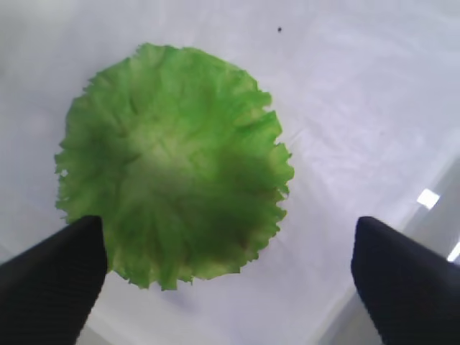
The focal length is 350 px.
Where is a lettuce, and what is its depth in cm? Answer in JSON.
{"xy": [172, 162], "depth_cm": 16.9}
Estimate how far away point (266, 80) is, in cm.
18.4
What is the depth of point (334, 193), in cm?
18.4
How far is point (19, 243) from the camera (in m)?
0.20
